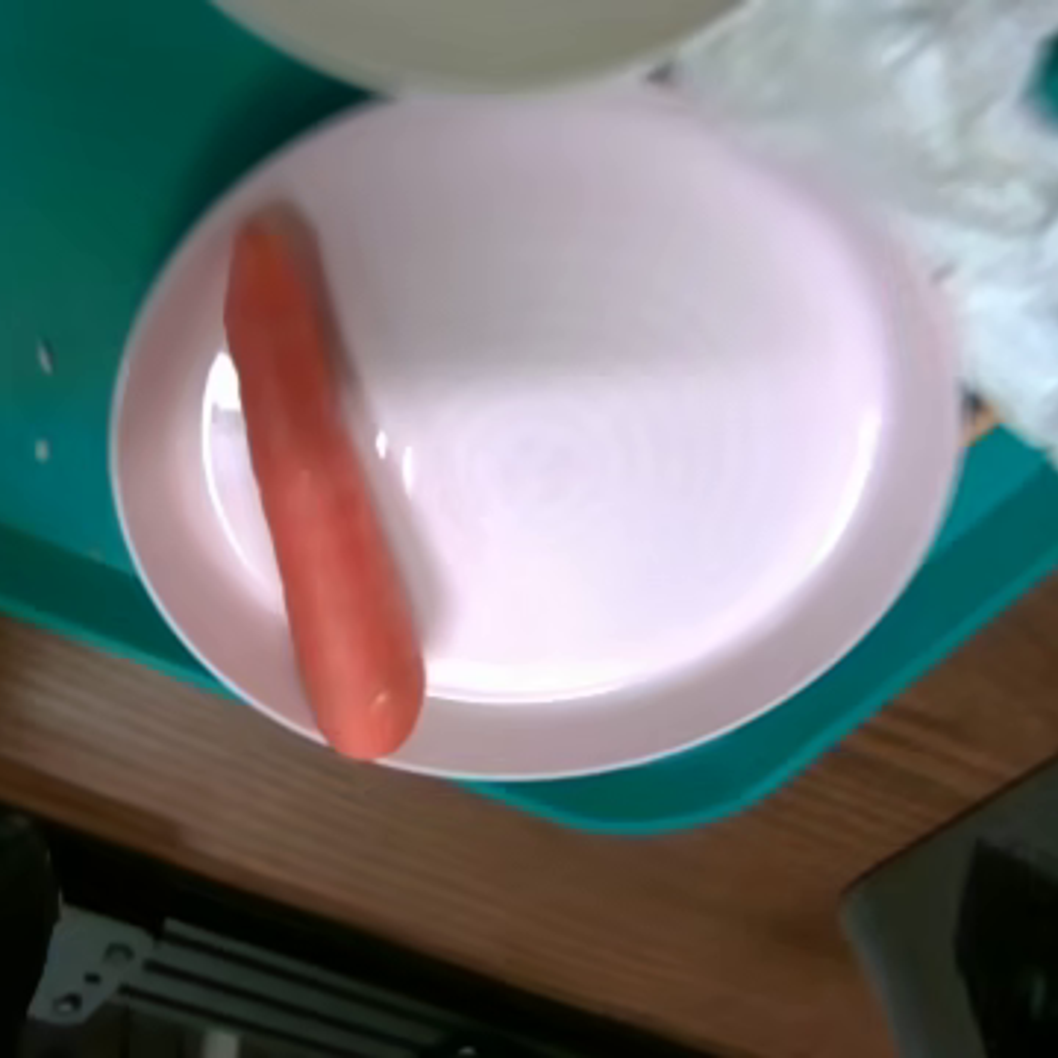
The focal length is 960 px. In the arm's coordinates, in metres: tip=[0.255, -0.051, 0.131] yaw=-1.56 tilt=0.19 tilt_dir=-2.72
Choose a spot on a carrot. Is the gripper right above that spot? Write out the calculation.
Carrot: pixel (345, 598)
Going straight down, the gripper lands at: (458, 315)
Gap right in the picture ≈ -0.028 m
Gap up in the picture ≈ -0.056 m
Picture right, in the arm's axes = (cos(yaw), sin(yaw)) = (cos(-1.56), sin(-1.56)) = (0.011, -1.000)
Picture up, in the arm's axes = (-sin(yaw), cos(yaw)) = (1.000, 0.011)
Move = gap right · picture right + gap up · picture up = -0.028 · (0.011, -1.000) + (-0.056) · (1.000, 0.011) = (-0.056, 0.027) m
New position = tip + move = (0.255, -0.051) + (-0.056, 0.027) = (0.199, -0.024) m
Distance to move = √((-0.056)² + 0.027²) = 0.062 m
Lined up (within 0.02 m)? 0.062 ≥ 0.02, so no
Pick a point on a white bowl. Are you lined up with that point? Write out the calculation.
White bowl: pixel (653, 365)
Going straight down, the gripper lands at: (458, 315)
Gap right in the picture ≈ 0.044 m
Gap up in the picture ≈ -0.012 m
Picture right, in the arm's axes = (cos(yaw), sin(yaw)) = (cos(-1.56), sin(-1.56)) = (0.011, -1.000)
Picture up, in the arm's axes = (-sin(yaw), cos(yaw)) = (1.000, 0.011)
Move = gap right · picture right + gap up · picture up = 0.044 · (0.011, -1.000) + (-0.012) · (1.000, 0.011) = (-0.012, -0.044) m
New position = tip + move = (0.255, -0.051) + (-0.012, -0.044) = (0.243, -0.095) m
Distance to move = √((-0.012)² + (-0.044)²) = 0.046 m
Lined up (within 0.02 m)? 0.046 ≥ 0.02, so no
